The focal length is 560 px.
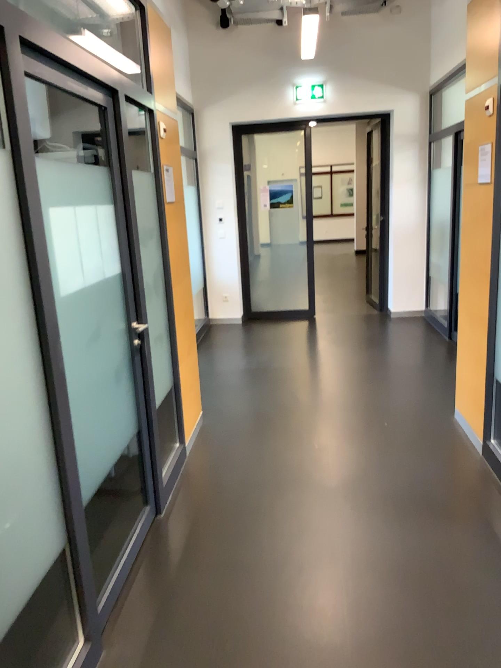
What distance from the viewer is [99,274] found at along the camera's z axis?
2.30 metres

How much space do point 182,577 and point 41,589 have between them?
22.8 inches

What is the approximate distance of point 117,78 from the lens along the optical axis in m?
2.27

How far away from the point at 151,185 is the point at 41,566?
6.39ft

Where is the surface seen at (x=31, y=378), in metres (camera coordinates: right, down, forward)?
(-0.64, 0.15, 1.63)

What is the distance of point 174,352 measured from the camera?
344 centimetres

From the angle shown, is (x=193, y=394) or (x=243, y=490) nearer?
(x=243, y=490)

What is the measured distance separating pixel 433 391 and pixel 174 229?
2434mm

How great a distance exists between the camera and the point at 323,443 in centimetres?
361

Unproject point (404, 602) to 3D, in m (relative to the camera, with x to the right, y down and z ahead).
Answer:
(0.60, 1.07, 2.17)

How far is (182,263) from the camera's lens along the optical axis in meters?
3.61

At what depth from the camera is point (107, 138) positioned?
2480 millimetres

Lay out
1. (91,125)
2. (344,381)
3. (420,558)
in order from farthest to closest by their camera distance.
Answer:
1. (344,381)
2. (91,125)
3. (420,558)

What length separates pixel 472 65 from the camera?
10.5 feet

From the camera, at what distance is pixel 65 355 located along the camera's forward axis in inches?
74.1

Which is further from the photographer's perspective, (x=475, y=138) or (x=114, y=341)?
(x=475, y=138)

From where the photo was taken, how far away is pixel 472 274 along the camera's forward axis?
11.3 ft

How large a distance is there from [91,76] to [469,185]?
7.64 ft

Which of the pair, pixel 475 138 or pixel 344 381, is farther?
pixel 344 381

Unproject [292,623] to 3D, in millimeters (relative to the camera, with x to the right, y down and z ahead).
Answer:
(162, 1120, 2109)

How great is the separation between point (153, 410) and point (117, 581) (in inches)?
33.5

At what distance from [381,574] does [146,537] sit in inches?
42.9

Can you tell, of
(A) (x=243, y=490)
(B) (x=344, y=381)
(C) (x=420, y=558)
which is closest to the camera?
(C) (x=420, y=558)
